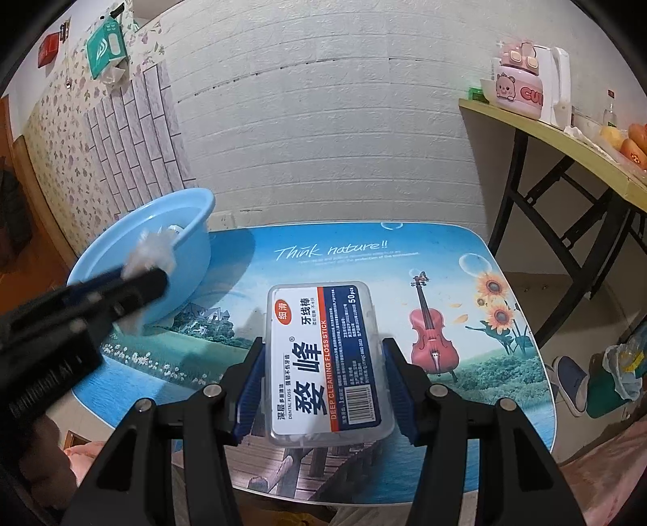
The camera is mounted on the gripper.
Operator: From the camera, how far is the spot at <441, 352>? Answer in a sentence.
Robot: The picture puts the spot at <441, 352> at a depth of 20.4cm.
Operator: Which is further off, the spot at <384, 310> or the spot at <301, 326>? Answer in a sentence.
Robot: In terms of distance to the camera, between the spot at <384, 310> and the spot at <301, 326> the larger belongs to the spot at <384, 310>.
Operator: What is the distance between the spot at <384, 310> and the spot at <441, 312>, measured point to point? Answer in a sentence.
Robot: The 3D distance between the spot at <384, 310> and the spot at <441, 312> comes to 6.2cm.
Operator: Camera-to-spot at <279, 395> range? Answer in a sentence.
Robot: The camera is separated from the spot at <279, 395> by 9.1cm.
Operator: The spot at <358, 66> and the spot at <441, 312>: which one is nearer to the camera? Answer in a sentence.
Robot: Of the spot at <358, 66> and the spot at <441, 312>, the one in front from the camera's view is the spot at <441, 312>.
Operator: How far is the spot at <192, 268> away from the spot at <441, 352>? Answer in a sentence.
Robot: The spot at <192, 268> and the spot at <441, 352> sit about 28.5cm from each other.
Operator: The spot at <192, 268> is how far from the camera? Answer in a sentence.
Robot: The distance between the camera and the spot at <192, 268> comes out to 26.8cm.
